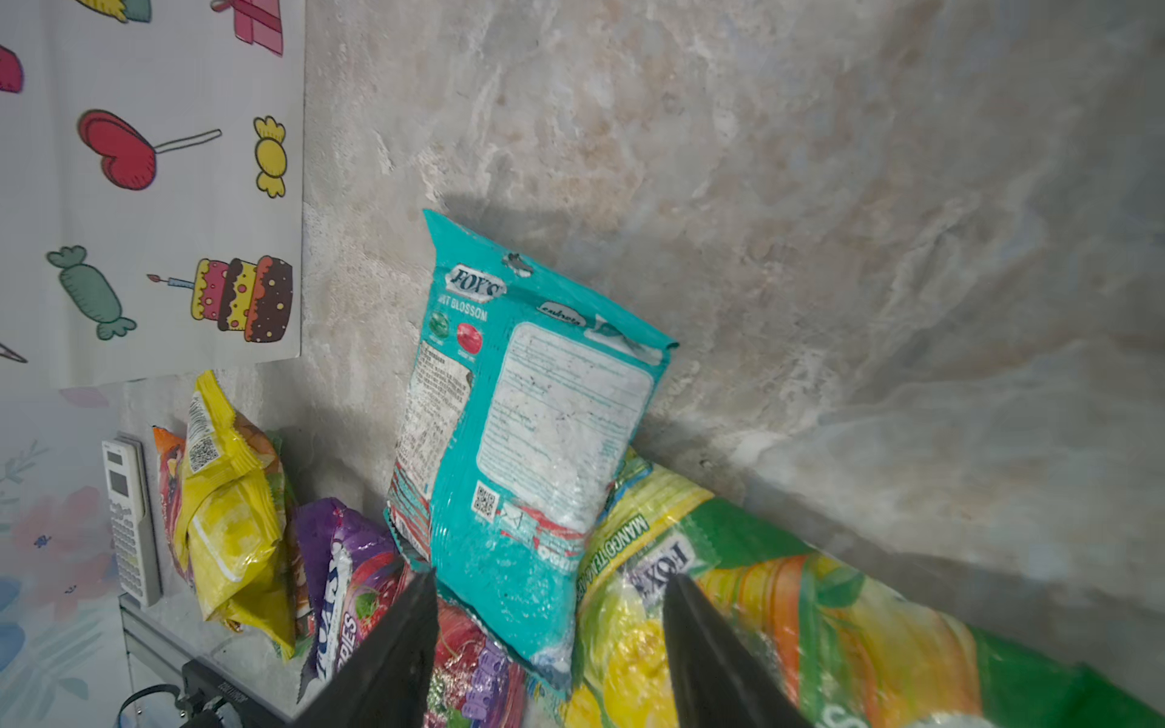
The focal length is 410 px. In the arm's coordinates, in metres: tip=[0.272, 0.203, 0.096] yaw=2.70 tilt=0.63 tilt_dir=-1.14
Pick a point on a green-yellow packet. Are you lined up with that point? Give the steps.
Green-yellow packet: pixel (756, 599)
Going straight down, the gripper lands at: (636, 509)
Error right in the image: about 0.039 m
Error up in the image: about -0.015 m
Image right, in the arm's axes = (cos(yaw), sin(yaw)) = (cos(2.70), sin(2.70)) = (-0.904, 0.427)
Image up, in the arm's axes = (-sin(yaw), cos(yaw)) = (-0.427, -0.904)
Move = error right * image right + error up * image up = 0.039 * (-0.904, 0.427) + (-0.015) * (-0.427, -0.904) = (-0.029, 0.030) m
Goal = tip + move = (0.272, 0.203) + (-0.029, 0.030) = (0.243, 0.233) m
Distance to move = sqrt((-0.029)^2 + 0.030^2) = 0.042 m
Lined up (within 0.02 m)? 0.042 >= 0.02, so no
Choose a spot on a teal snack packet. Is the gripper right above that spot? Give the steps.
Teal snack packet: pixel (529, 411)
Going straight down, the gripper lands at: (636, 509)
Error right in the image: about -0.040 m
Error up in the image: about 0.030 m
Image right, in the arm's axes = (cos(yaw), sin(yaw)) = (cos(2.70), sin(2.70)) = (-0.904, 0.427)
Image up, in the arm's axes = (-sin(yaw), cos(yaw)) = (-0.427, -0.904)
Move = error right * image right + error up * image up = -0.040 * (-0.904, 0.427) + 0.030 * (-0.427, -0.904) = (0.023, -0.044) m
Goal = tip + move = (0.272, 0.203) + (0.023, -0.044) = (0.295, 0.159) m
Distance to move = sqrt(0.023^2 + (-0.044)^2) = 0.050 m
Lined up (within 0.02 m)? 0.050 >= 0.02, so no
